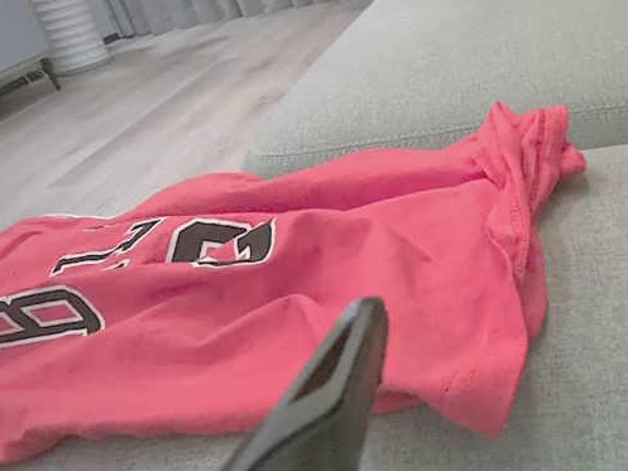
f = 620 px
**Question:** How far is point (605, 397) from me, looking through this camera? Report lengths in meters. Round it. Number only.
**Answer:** 0.18

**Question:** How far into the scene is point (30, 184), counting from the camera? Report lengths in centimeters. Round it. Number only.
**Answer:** 197

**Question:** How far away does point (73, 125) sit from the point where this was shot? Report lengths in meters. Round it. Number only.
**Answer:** 2.48

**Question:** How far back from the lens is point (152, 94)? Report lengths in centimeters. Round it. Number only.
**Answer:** 259

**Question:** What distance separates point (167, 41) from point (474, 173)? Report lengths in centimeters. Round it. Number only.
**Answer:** 363

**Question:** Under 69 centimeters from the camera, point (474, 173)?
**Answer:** yes

